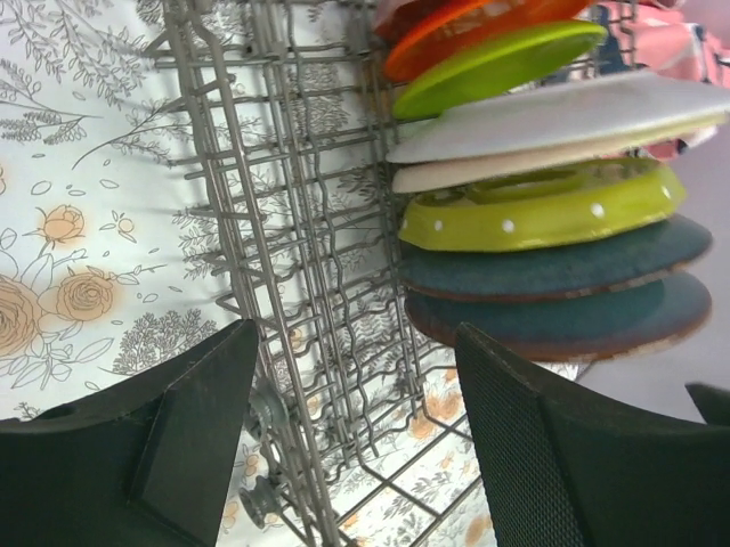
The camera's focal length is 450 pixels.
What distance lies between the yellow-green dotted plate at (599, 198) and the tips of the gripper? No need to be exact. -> About 18 centimetres straight-line.
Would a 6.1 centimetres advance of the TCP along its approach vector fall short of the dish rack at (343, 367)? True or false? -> true
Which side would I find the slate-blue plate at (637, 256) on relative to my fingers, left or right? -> right
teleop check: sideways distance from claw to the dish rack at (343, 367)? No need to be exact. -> For the dish rack at (343, 367): 1 centimetre to the left.
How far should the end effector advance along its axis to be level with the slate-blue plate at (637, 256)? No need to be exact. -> I'd say 9 centimetres.
